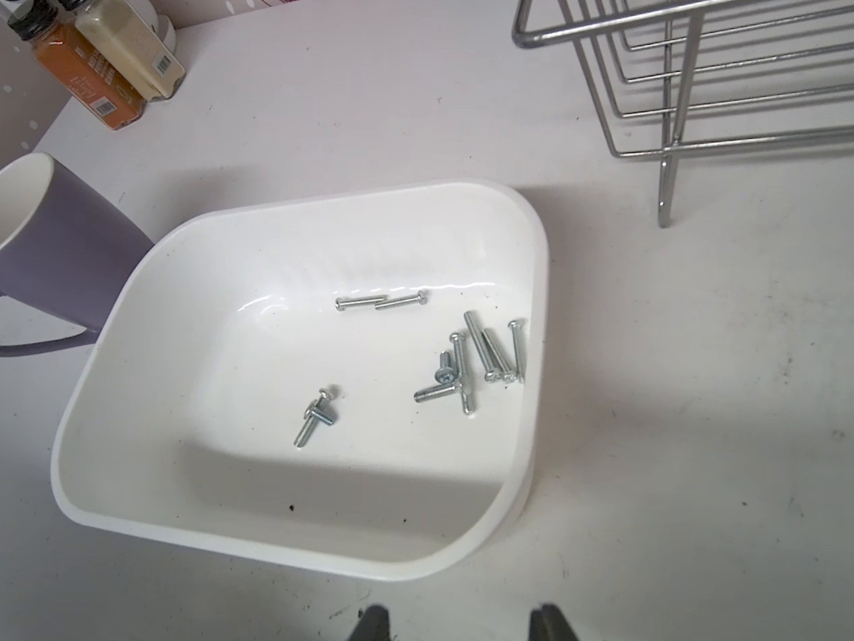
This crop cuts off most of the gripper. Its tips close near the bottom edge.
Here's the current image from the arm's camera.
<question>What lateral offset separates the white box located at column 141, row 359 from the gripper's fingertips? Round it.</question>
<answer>18 cm left</answer>
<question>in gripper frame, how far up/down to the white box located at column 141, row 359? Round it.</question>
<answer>3 cm down</answer>
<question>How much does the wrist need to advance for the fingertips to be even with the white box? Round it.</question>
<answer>17 cm</answer>
